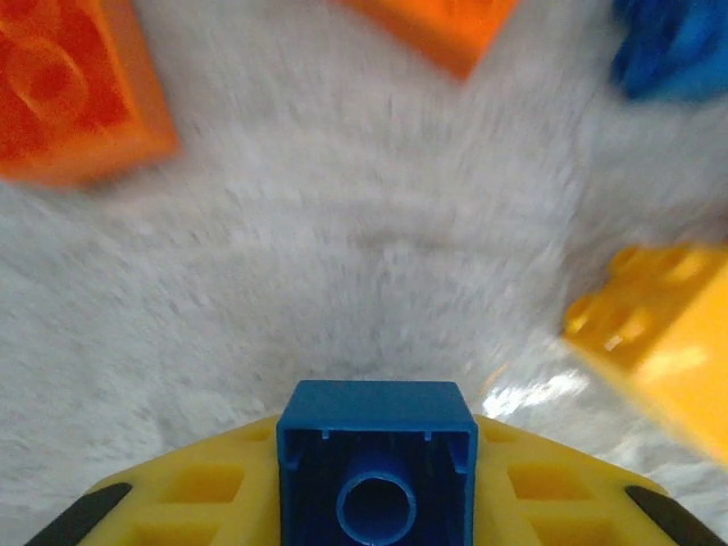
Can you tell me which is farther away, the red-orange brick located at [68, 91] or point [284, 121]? point [284, 121]
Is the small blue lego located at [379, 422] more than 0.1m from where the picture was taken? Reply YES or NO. NO
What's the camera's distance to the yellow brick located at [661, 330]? 0.082m
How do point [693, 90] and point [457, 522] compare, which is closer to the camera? point [457, 522]
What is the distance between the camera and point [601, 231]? 0.111m
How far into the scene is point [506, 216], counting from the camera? 0.111m
